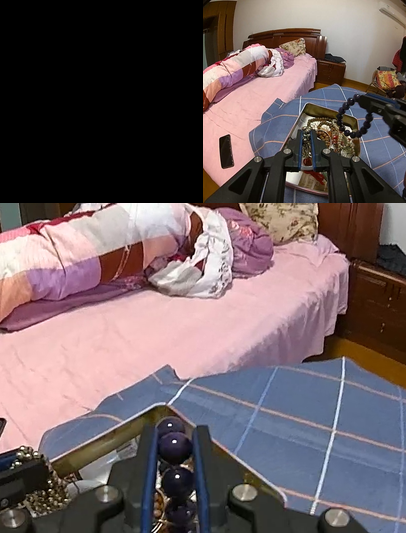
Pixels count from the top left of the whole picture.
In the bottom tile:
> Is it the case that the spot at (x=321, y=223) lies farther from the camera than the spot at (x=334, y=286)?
Yes
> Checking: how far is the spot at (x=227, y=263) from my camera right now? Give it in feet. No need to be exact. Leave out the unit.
3
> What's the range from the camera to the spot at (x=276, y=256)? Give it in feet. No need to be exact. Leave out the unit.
5
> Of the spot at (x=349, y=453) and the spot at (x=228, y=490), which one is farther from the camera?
spot at (x=349, y=453)
